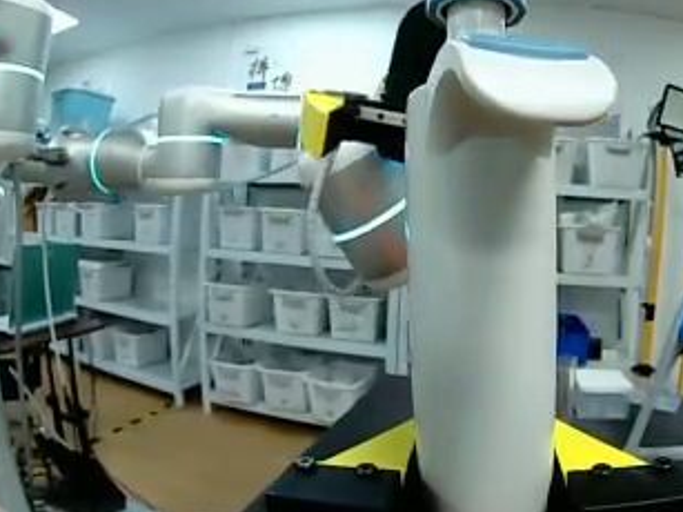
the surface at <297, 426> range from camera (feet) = 8.4
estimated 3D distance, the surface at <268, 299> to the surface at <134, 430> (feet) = 3.7
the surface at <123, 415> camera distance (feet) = 8.3
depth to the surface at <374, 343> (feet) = 7.7
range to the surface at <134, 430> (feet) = 7.6
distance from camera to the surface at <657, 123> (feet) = 5.3
